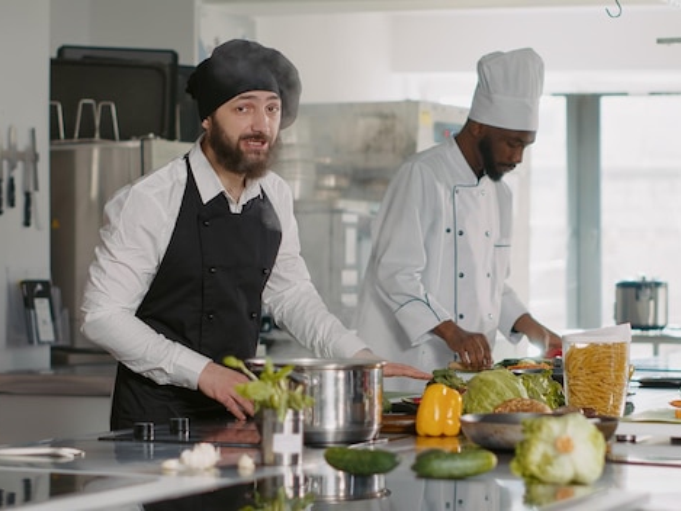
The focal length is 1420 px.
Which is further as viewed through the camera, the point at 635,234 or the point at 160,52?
the point at 635,234

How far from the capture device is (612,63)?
1123 cm

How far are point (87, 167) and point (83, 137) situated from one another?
403 millimetres

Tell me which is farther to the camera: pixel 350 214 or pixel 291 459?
pixel 350 214

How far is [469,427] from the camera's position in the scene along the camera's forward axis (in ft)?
8.29

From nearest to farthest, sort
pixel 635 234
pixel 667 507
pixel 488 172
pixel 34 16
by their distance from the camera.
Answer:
pixel 667 507 < pixel 488 172 < pixel 34 16 < pixel 635 234

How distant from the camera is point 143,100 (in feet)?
20.8

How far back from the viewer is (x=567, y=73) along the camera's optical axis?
37.0ft

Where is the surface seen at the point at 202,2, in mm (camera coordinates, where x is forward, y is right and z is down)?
(7792, -754, -1385)

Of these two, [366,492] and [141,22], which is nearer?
[366,492]

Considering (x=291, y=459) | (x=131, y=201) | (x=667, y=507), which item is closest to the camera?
(x=667, y=507)

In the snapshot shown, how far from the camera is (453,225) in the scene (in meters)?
4.61

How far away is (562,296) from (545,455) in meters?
10.5

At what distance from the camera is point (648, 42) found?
36.5 feet

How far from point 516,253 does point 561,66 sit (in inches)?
111

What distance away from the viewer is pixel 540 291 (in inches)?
491

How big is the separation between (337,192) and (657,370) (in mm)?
3310

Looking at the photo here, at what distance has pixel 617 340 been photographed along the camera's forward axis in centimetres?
295

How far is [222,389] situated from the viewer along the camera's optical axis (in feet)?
9.69

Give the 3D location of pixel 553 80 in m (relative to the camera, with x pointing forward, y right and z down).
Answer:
(11.81, 1.78, -1.46)

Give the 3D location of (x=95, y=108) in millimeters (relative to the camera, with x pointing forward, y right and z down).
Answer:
(6194, -1064, -639)

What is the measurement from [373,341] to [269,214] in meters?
1.28

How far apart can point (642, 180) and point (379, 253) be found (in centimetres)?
822
